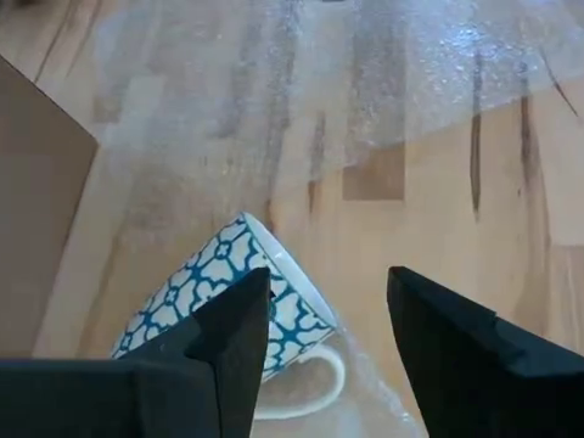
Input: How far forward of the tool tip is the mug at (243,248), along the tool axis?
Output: Measured along the approach axis, the fingertips are short of the mug at (243,248) by 3 inches.
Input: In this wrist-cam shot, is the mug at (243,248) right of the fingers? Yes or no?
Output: no
